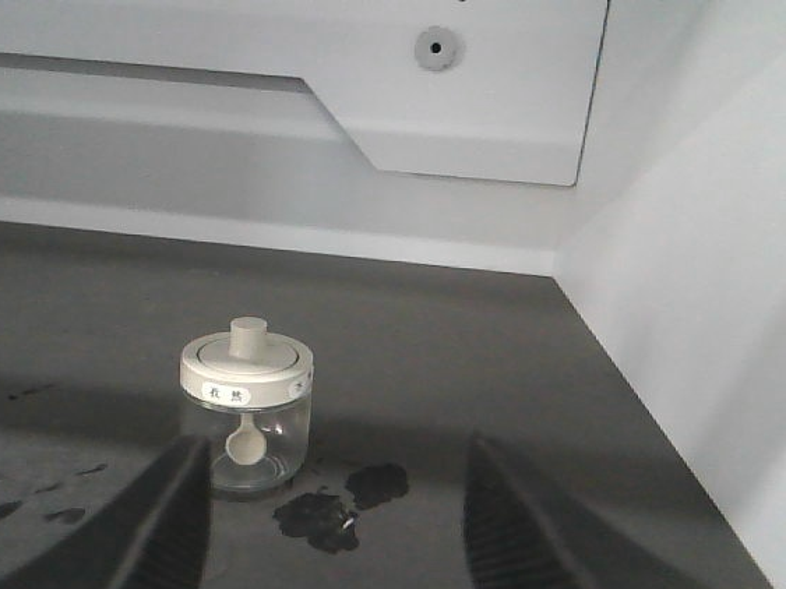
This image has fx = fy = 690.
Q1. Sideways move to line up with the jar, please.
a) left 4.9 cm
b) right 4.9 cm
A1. a

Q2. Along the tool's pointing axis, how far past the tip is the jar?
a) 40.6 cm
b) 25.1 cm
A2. b

